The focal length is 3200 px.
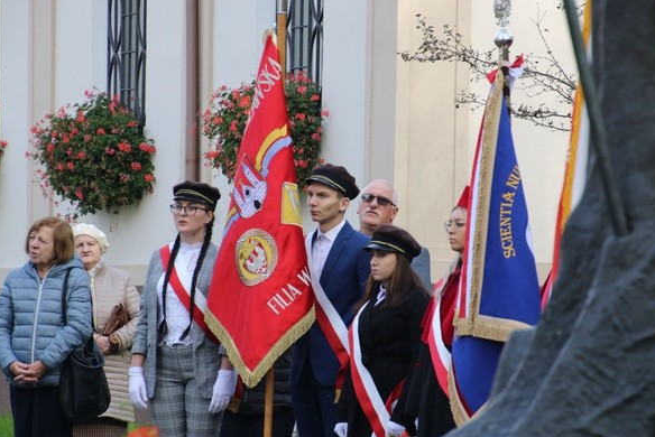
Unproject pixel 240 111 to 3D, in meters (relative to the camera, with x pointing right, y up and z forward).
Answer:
(-0.72, 0.88, 26.39)

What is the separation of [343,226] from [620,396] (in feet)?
28.7

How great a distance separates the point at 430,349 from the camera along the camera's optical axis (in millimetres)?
13954

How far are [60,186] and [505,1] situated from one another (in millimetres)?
15974

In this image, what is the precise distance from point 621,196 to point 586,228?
1.25 feet

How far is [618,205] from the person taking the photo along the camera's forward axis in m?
7.37

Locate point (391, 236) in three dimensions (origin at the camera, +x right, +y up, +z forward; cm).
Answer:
(29, -8, 1444)

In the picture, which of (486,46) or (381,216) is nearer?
(381,216)

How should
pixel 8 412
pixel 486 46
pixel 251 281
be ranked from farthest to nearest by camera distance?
pixel 8 412 > pixel 486 46 > pixel 251 281

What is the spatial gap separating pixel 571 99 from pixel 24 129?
12.3 metres

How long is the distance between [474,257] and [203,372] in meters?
2.86

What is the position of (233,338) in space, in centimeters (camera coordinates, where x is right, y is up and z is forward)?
(-46, -59, 1569)

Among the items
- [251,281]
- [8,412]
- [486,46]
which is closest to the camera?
[251,281]

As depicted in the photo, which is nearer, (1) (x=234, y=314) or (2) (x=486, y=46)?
(1) (x=234, y=314)

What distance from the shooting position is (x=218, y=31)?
92.3 feet

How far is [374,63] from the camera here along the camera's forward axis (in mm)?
24491

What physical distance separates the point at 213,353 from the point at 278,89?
1416 mm

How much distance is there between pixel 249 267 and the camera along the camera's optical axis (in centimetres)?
1592

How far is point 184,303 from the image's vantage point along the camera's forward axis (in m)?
16.2

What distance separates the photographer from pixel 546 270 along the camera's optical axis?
23844 millimetres

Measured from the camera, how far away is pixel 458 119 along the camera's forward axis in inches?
935

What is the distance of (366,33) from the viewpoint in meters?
24.6

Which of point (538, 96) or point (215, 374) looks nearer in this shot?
point (215, 374)
